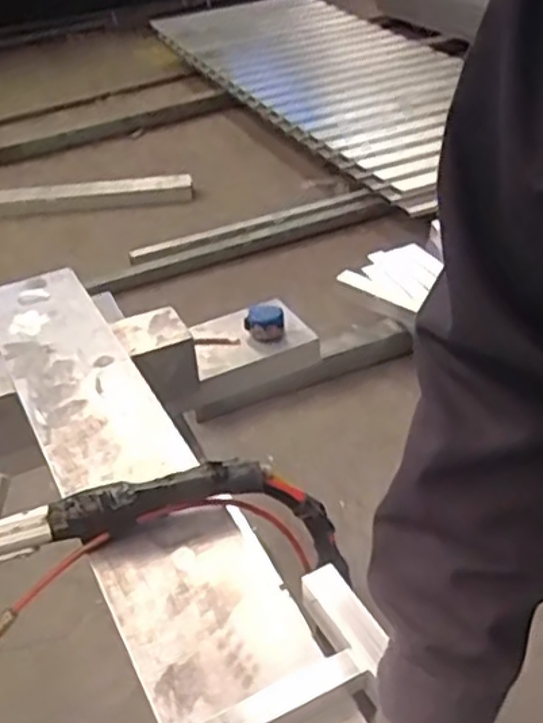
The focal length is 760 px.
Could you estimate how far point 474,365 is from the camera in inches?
16.42

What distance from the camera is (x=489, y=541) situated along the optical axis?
0.441 metres

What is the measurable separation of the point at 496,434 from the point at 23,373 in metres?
0.749

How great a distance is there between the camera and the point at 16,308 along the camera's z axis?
45.58 inches

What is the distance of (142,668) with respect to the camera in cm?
63.8

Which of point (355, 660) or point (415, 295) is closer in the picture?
point (355, 660)

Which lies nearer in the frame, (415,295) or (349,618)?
(349,618)

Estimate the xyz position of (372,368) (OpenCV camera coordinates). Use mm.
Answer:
(306, 26, 2364)

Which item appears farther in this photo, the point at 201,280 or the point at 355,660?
the point at 201,280

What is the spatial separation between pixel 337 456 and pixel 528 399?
5.206 ft

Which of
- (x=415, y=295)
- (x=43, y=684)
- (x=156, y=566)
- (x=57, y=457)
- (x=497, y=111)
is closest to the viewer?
(x=497, y=111)

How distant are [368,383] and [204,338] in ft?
3.416

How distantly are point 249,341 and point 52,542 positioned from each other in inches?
26.28

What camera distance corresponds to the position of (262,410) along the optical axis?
6.966 feet

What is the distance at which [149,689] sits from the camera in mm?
624

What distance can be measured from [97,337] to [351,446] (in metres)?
1.070

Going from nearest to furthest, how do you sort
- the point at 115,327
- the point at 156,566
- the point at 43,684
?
the point at 156,566
the point at 115,327
the point at 43,684

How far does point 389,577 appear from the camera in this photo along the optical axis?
0.472m

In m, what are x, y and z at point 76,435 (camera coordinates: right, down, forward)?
(-0.234, 0.089, 0.901)

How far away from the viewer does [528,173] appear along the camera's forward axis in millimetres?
379

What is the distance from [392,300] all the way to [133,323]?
149.8 centimetres

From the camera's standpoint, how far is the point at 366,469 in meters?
1.963

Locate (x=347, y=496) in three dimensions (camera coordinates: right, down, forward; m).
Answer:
(0.193, 0.343, 1.912)
